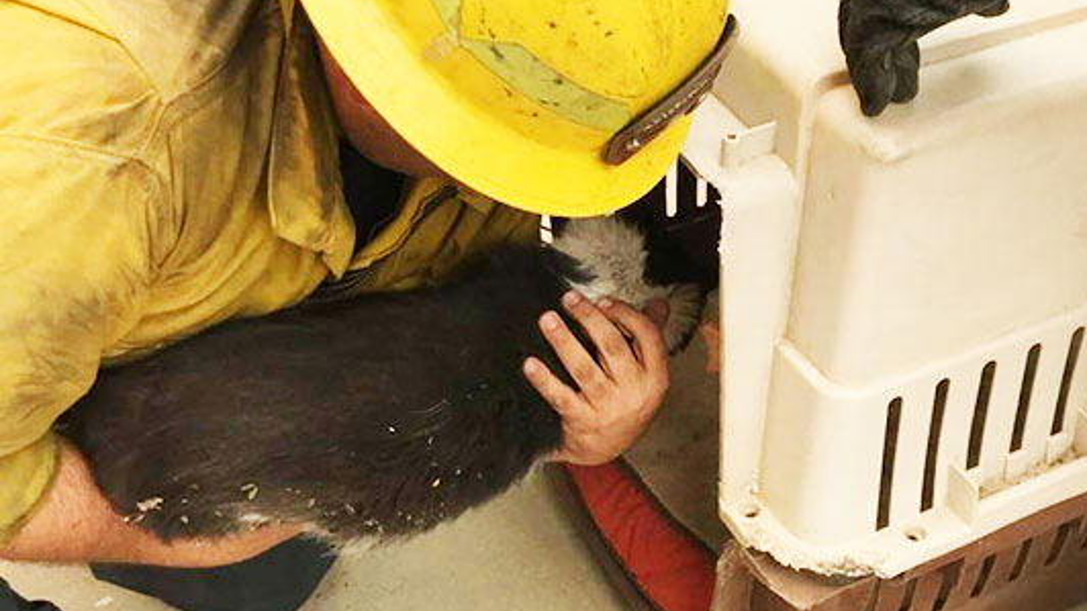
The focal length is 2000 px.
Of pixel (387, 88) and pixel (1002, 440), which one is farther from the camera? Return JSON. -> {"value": "pixel (1002, 440)"}
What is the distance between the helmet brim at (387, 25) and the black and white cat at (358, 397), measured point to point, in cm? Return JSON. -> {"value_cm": 27.1}
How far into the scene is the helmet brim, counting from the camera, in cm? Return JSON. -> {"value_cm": 115.6}
